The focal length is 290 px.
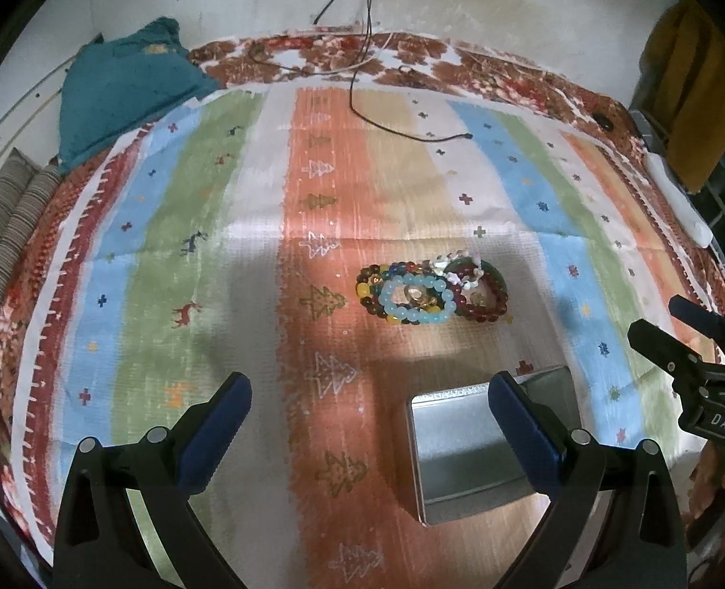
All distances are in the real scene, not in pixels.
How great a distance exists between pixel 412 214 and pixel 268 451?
0.289 meters

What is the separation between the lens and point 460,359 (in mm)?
256

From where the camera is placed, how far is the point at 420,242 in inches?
12.44

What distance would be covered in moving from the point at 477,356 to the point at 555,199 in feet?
1.087

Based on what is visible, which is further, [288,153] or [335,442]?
[288,153]

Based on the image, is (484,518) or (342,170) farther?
(342,170)

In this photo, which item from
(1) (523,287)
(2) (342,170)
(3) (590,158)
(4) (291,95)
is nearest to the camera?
(1) (523,287)

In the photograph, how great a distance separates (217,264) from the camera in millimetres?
272

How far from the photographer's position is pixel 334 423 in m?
0.213

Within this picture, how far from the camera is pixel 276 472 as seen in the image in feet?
0.612

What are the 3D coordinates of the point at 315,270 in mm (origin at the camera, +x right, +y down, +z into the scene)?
(-45, -23, 282)

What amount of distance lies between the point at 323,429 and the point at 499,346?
18.4 centimetres

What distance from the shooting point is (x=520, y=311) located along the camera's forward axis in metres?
0.286

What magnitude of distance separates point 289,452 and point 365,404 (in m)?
0.073

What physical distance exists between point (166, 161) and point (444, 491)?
0.555m

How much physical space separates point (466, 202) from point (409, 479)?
1.065ft

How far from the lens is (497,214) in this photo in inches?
13.74

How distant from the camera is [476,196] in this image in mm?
362

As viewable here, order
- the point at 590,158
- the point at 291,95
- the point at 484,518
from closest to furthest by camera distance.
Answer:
1. the point at 484,518
2. the point at 291,95
3. the point at 590,158

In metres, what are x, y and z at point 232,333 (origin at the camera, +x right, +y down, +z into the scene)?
(-0.116, 0.035, 0.242)

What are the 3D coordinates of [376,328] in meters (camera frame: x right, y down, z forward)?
(0.013, 0.031, 0.261)

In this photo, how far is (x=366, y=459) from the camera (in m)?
0.203

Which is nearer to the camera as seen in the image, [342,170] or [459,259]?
[459,259]
